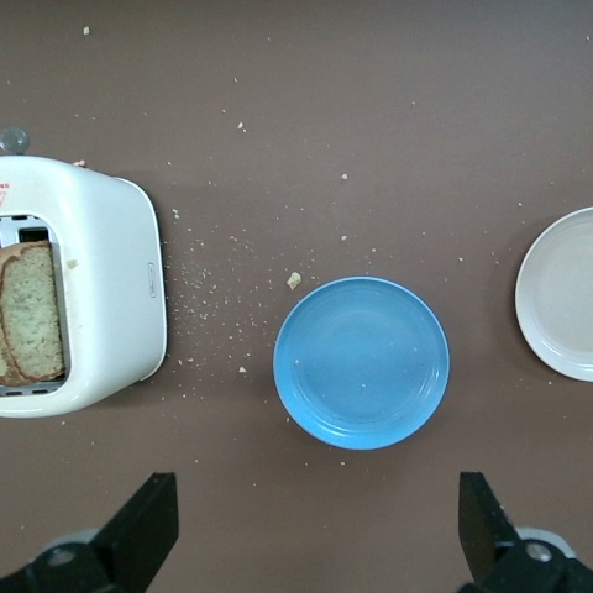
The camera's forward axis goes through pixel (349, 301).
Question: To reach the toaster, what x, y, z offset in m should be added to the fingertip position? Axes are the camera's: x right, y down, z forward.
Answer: [-0.209, -0.134, 0.248]

